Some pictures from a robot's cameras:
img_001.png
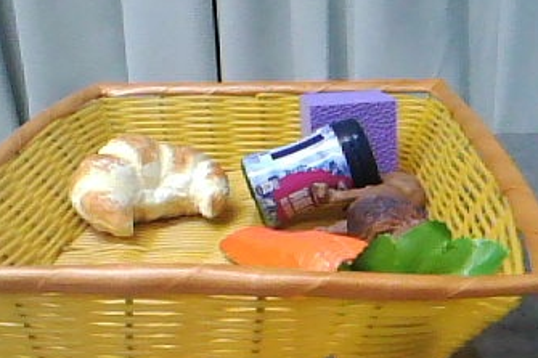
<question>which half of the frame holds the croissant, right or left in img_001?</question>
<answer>Left</answer>
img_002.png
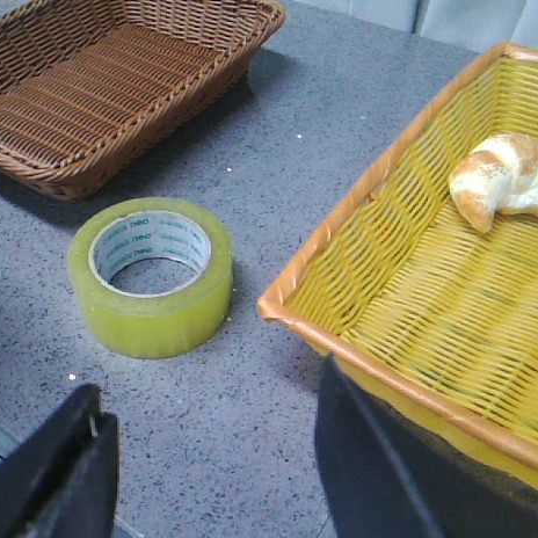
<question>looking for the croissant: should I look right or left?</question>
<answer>Right</answer>
